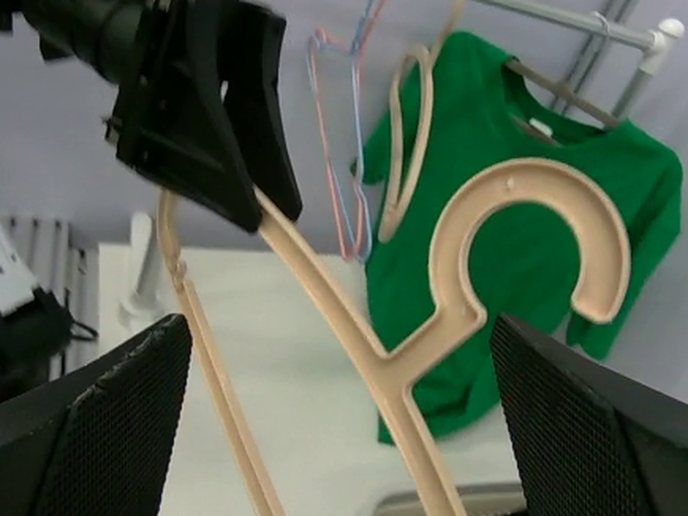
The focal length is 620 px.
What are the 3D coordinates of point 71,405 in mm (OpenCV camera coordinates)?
(-39, 21, 90)

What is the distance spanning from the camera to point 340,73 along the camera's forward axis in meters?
0.874

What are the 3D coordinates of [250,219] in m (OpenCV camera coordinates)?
(-0.049, -0.021, 0.328)

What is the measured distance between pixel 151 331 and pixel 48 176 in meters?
0.838

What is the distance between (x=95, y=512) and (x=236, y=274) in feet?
2.831

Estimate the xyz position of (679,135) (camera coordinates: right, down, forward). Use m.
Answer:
(0.444, -0.162, 0.809)

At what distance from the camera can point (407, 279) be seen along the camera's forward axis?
34.79 inches

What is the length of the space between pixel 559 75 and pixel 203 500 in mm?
799

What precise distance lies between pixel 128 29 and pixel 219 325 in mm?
576

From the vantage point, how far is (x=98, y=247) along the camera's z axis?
0.931 meters

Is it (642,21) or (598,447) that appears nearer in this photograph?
(598,447)

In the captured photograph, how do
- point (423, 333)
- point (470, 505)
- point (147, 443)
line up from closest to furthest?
point (147, 443)
point (423, 333)
point (470, 505)

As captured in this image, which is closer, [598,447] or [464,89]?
[598,447]

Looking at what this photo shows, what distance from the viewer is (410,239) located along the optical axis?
2.873 feet

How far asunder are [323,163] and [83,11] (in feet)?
2.085

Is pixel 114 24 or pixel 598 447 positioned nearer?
pixel 598 447

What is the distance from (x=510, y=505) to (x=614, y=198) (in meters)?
0.358

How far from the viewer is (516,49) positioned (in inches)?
36.17

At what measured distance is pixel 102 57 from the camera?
1.118 feet

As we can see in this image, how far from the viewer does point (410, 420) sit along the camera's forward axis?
0.836 ft

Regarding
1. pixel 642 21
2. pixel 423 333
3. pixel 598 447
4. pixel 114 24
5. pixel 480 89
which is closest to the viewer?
pixel 598 447

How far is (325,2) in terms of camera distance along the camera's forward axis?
796 millimetres

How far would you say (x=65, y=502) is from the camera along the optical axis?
8.4 cm
